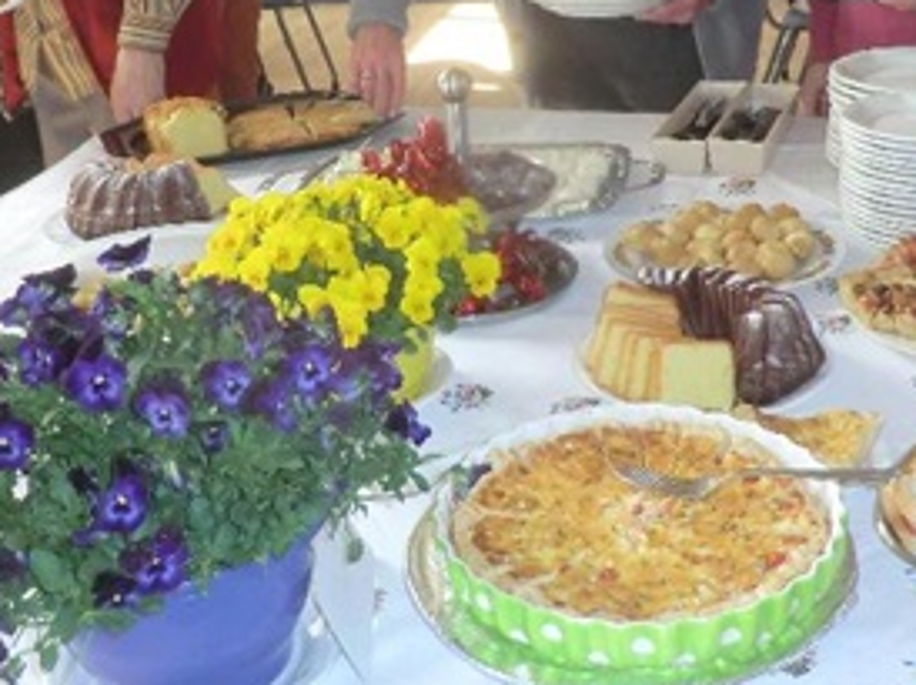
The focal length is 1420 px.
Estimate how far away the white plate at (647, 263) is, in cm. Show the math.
Edge pixels: (607, 250), (839, 259)
Actual size ~ 26.6 cm
Size in the image = sqrt((839 - 607)**2 + (259 - 250)**2) = 232 px
Distance from the camera = focal length * actual size / size in the image = 1420 * 26.6 / 232 = 162.8 cm
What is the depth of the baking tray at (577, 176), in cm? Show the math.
Edge pixels: (508, 148), (664, 175)
Actual size ~ 21.7 cm
Size in the image = sqrt((664 - 508)**2 + (175 - 148)**2) = 158 px
Distance from the camera = focal length * actual size / size in the image = 1420 * 21.7 / 158 = 195.0 cm
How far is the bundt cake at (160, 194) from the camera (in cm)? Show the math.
Edge pixels: (62, 217), (234, 189)
Actual size ~ 22.5 cm
Size in the image = sqrt((234 - 62)**2 + (217 - 189)**2) = 174 px
Distance from the camera = focal length * actual size / size in the image = 1420 * 22.5 / 174 = 183.6 cm
